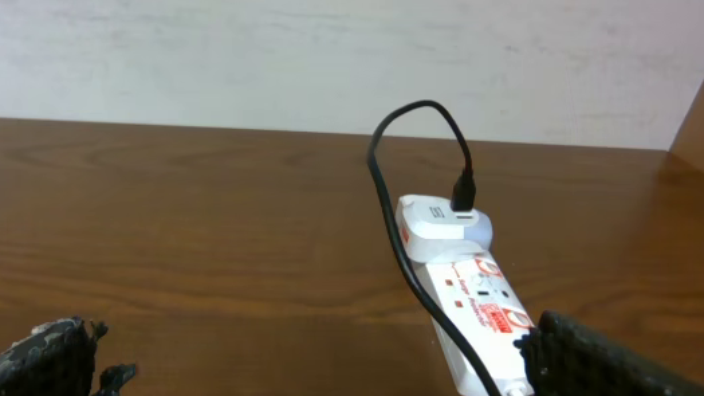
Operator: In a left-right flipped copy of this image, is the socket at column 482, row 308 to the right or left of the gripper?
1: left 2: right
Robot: 1
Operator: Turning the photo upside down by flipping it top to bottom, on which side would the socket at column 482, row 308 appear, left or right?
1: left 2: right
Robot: 2
